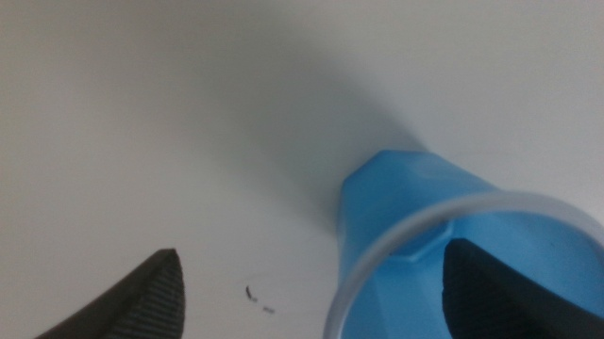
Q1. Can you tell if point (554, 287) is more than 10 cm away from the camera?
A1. yep

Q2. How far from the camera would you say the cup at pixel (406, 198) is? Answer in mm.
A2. 168 mm

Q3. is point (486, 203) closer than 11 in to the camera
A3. yep

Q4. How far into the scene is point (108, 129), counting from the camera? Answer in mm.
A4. 161 mm

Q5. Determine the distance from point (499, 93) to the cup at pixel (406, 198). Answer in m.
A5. 0.053 m

